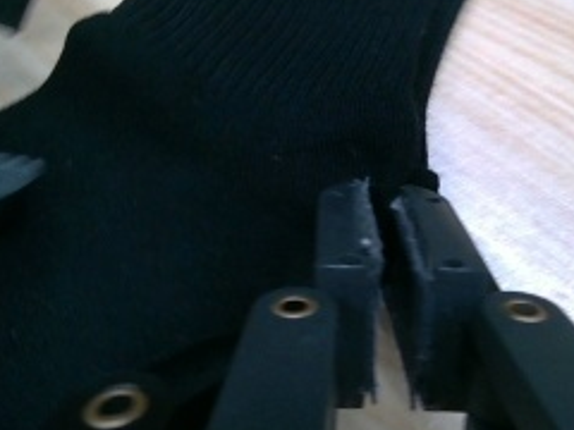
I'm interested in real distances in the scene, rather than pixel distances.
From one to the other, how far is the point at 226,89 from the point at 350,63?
0.029 metres

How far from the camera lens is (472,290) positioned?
2.79 inches

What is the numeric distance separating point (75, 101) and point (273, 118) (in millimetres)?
47

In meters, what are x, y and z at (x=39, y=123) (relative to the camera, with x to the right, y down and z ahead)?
(-0.054, -0.020, 0.120)

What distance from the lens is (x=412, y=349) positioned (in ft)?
0.253

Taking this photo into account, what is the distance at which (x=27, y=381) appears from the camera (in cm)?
9.3

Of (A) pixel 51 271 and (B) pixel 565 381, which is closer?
(B) pixel 565 381

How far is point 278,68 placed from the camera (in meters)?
0.120

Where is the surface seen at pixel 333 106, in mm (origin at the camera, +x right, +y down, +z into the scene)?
(10, -24, 112)

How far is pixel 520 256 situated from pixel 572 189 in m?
0.022

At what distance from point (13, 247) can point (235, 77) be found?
0.057 m

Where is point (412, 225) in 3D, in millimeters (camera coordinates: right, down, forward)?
(21, 2, 86)

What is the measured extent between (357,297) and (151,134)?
63mm

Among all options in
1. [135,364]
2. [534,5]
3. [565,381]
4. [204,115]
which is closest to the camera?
[565,381]

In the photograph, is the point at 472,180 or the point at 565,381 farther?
the point at 472,180

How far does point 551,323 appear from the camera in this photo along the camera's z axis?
0.064m

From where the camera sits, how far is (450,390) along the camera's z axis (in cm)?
7.5

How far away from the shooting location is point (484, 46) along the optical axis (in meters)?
0.132

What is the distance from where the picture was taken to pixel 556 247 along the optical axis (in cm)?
10.9

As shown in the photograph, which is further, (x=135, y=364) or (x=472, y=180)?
(x=472, y=180)

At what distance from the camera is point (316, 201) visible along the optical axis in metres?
0.103

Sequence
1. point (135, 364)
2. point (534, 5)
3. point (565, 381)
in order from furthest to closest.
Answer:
1. point (534, 5)
2. point (135, 364)
3. point (565, 381)

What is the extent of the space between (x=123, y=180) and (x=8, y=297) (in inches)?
1.16
